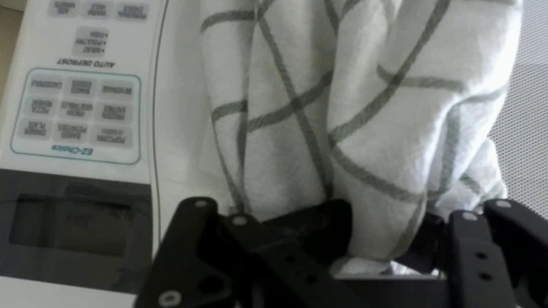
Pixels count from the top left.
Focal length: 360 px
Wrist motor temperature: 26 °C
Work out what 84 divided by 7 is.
84 divided by 7 is 12.

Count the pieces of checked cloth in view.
Just one.

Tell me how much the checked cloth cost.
I can't tell what the cloth cost from a photo.

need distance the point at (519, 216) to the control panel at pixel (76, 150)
~182 millimeters

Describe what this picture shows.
A black gripper is at a white cloth with grey checked lines, in front of a white microwave with a control panel that appears upside down.

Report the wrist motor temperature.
26 °C

